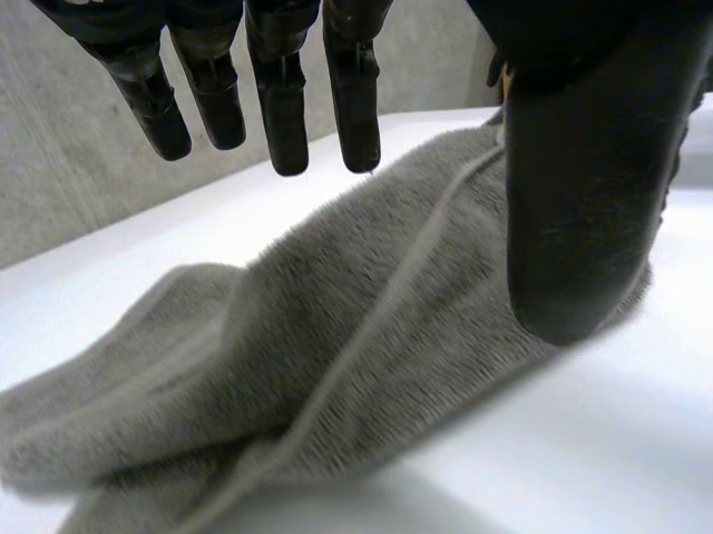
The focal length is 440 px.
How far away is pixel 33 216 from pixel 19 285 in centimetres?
12.5

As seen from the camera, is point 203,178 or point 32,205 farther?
point 203,178

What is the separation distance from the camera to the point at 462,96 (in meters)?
1.248

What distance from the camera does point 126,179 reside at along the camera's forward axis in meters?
0.670

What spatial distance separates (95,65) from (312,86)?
0.393 m

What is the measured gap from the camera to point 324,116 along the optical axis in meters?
0.915

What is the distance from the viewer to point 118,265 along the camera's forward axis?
522 mm

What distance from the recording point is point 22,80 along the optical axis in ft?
1.842

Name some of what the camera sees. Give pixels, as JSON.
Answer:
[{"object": "towel", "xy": [335, 367]}]

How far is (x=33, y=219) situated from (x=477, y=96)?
1157 millimetres

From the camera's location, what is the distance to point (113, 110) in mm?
639

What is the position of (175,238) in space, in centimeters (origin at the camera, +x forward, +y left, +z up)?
(56.9, 23.8, 4.2)

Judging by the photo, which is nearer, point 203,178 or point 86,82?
point 86,82

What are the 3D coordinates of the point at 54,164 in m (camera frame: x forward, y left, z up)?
(0.601, 0.421, 0.148)

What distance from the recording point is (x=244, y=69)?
76.7 centimetres

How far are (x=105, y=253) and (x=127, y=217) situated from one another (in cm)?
13.4

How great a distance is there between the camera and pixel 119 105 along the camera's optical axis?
64.3 cm
